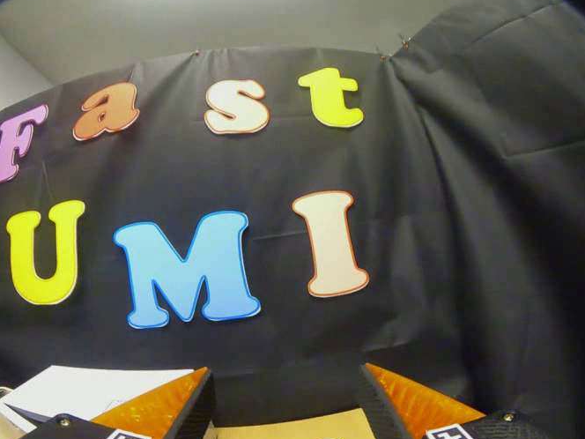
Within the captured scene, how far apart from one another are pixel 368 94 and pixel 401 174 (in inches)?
13.82

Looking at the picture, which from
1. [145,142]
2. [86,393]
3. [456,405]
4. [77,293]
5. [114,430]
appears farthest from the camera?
[145,142]

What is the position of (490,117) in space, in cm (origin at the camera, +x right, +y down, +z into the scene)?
(52.2, -32.8, 57.1)

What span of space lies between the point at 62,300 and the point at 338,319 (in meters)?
0.760

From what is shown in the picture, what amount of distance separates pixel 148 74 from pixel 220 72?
9.68 inches

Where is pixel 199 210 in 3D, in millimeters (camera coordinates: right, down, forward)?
(-237, -31, 699)

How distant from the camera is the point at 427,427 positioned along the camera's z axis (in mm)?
66

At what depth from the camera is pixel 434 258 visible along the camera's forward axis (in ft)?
2.445

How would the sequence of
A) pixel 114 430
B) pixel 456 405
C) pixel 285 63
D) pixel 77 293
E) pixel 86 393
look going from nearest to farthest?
pixel 114 430, pixel 456 405, pixel 86 393, pixel 77 293, pixel 285 63

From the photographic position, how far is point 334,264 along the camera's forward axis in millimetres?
737

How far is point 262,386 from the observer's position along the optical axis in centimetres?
62.0

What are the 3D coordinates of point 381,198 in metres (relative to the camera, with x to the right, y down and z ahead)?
(0.259, -0.073, 0.800)

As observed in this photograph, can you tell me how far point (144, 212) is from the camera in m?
0.663

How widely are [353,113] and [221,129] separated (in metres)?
0.420

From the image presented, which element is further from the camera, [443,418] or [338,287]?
[338,287]

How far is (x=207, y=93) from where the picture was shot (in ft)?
2.550

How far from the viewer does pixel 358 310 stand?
2.359 feet

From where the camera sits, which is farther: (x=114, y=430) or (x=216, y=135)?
(x=216, y=135)

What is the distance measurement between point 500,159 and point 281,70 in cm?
74.5

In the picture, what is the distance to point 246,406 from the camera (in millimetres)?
594

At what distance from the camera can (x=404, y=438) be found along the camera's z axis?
2.45 inches

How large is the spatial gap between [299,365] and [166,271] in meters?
0.449

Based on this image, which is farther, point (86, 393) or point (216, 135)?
point (216, 135)
